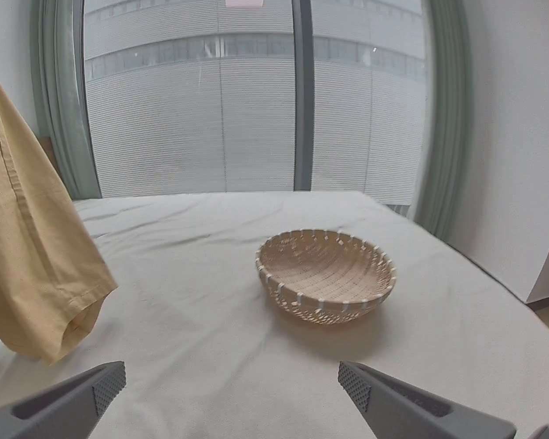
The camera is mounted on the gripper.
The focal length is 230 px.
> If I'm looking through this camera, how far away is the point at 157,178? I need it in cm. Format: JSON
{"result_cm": 141.4}
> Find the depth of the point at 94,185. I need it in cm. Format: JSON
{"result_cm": 122.2}
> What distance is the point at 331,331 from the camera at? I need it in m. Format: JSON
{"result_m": 0.362}
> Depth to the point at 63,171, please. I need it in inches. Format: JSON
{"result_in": 43.3}
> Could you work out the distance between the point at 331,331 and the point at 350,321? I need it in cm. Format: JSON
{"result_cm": 4.9}
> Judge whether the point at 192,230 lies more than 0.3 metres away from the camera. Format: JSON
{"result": true}
